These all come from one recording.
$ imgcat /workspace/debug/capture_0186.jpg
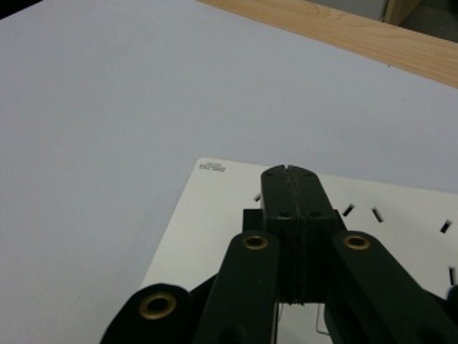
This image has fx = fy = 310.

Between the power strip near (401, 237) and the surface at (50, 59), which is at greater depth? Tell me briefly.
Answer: The more distant is the surface at (50, 59).
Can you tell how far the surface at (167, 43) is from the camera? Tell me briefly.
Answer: It's 31.1cm away.
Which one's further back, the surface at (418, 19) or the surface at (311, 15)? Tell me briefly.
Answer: The surface at (418, 19) is more distant.
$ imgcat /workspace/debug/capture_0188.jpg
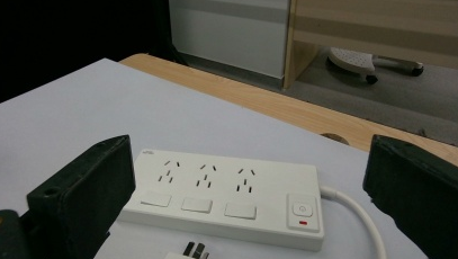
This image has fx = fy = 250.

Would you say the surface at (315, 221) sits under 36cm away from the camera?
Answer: yes
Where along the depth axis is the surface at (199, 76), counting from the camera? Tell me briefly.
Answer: Looks like 54.4cm.
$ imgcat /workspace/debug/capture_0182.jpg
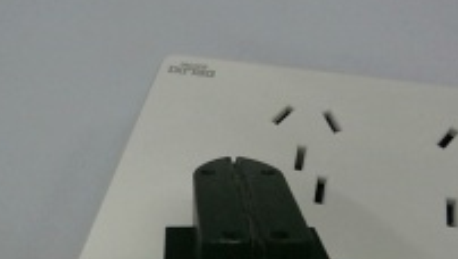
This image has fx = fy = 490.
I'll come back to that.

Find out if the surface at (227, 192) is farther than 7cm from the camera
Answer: yes
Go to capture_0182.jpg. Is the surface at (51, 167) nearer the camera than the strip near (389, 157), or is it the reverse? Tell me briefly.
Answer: The strip near (389, 157), it seems.
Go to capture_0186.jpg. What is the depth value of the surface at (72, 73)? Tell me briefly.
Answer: Looks like 30.2cm.
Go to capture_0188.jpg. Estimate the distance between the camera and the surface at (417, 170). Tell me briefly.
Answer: It's roughly 7.2cm from the lens.
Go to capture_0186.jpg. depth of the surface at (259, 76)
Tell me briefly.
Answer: Around 25.9cm.
